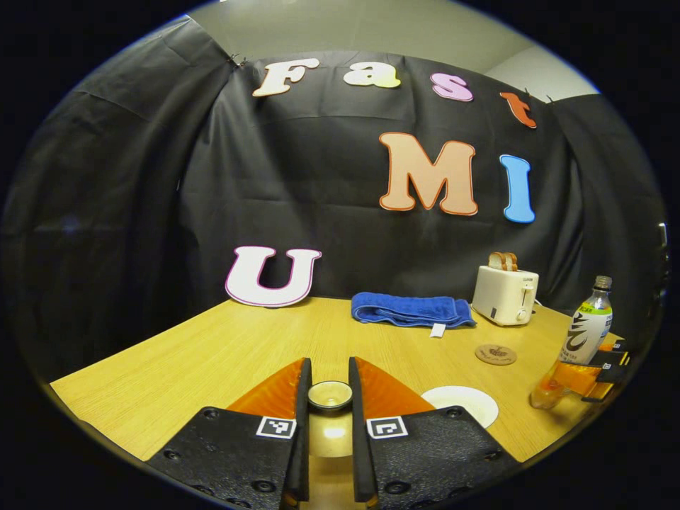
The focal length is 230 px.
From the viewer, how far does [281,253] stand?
76.9 cm

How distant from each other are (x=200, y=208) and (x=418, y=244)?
2.428 feet

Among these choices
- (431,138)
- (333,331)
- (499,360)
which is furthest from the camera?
(431,138)

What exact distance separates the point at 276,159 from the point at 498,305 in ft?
2.891

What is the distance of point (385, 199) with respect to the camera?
69.2 centimetres

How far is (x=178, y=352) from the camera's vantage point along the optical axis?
9.86 inches

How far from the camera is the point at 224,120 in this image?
2.207ft

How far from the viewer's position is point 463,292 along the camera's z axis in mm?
692

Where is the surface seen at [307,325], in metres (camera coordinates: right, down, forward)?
(-0.071, 0.175, 0.469)

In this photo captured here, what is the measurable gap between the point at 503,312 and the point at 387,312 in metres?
0.302

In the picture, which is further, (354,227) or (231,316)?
(354,227)

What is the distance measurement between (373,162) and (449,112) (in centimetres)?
43.0

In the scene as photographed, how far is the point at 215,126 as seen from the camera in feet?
2.120

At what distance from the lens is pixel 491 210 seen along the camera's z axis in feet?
2.153

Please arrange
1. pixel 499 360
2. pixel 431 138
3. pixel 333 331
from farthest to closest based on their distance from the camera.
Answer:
pixel 431 138 > pixel 333 331 > pixel 499 360

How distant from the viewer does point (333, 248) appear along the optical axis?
0.758 metres

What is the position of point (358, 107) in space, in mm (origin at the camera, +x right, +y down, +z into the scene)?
(74, -625, 676)

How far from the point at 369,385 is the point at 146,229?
71.8cm

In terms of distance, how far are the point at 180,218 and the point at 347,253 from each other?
586 mm

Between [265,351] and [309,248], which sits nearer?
[265,351]

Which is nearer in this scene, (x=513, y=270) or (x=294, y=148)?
(x=513, y=270)

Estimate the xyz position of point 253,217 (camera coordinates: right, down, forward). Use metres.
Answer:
(-0.305, -0.151, 0.750)

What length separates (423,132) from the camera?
2.155 feet
